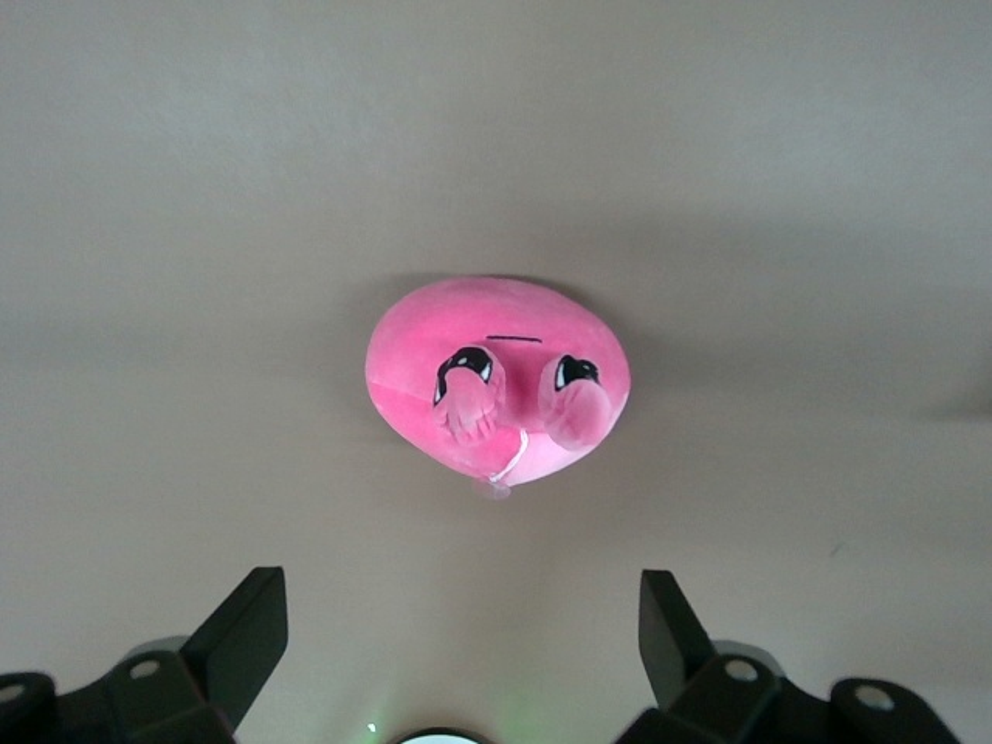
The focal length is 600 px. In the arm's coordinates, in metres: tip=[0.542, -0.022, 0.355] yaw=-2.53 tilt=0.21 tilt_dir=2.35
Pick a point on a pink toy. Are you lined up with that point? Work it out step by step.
Pink toy: at (498, 375)
Spot straight below the gripper: (470, 405)
Gap right in the picture ~ 0.016 m
Gap up in the picture ~ 0.009 m
Picture right, in the arm's axes = (cos(yaw), sin(yaw)) = (cos(-2.53), sin(-2.53)) = (-0.819, -0.574)
Picture up, in the arm's axes = (-sin(yaw), cos(yaw)) = (0.574, -0.819)
Move = gap right * picture right + gap up * picture up = 0.016 * (-0.819, -0.574) + 0.009 * (0.574, -0.819) = (-0.008, -0.017) m
Target = tip + move = (0.542, -0.022) + (-0.008, -0.017) = (0.534, -0.039) m
Distance to move = sqrt((-0.008)**2 + (-0.017)**2) = 0.019 m
Lined up (within 0.02 m)? 0.019 < 0.02, so yes
